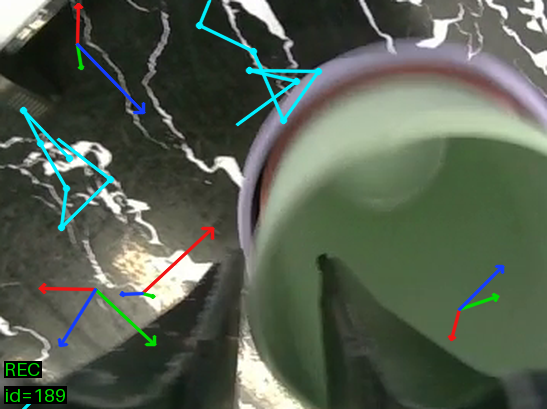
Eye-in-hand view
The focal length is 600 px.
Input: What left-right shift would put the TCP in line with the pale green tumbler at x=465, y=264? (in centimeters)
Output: Right: 6.1 centimeters.
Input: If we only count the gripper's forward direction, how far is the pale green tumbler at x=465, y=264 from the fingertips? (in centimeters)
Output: ~2.8 centimeters.
